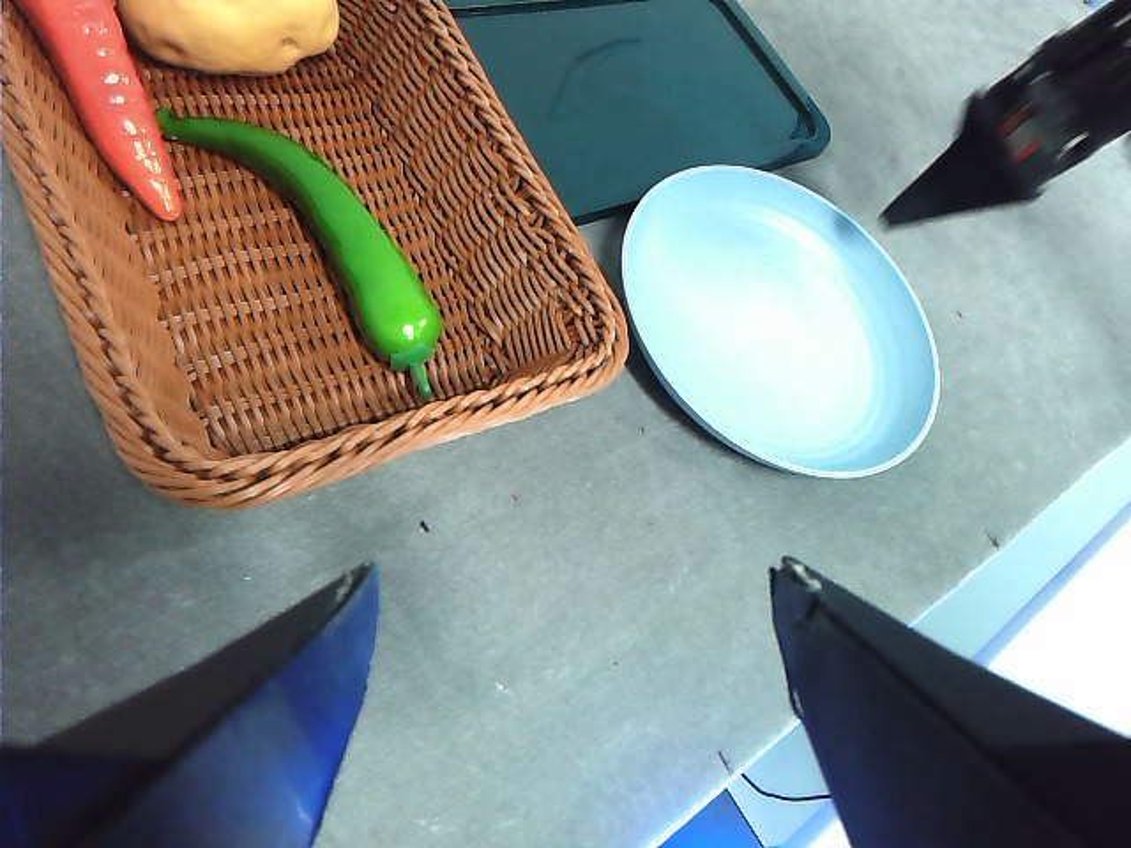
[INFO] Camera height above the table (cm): 32
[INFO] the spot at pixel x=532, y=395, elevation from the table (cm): 6
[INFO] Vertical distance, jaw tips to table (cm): 20
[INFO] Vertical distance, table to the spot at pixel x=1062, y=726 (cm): 27
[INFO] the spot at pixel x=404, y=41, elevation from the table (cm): 4
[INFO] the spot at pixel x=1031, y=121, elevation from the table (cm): 15
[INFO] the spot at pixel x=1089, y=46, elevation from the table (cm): 18
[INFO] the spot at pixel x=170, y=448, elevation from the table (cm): 6
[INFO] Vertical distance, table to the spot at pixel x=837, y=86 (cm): 0
